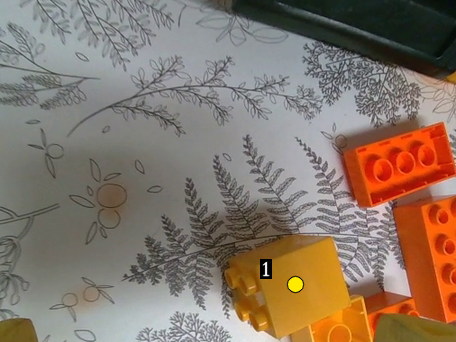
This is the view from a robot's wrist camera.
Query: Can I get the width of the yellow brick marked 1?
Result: From the image, the width of the yellow brick marked 1 is estimated at 5.0 centimeters.
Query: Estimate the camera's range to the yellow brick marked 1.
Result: The depth of the yellow brick marked 1 is 14.3 centimeters.
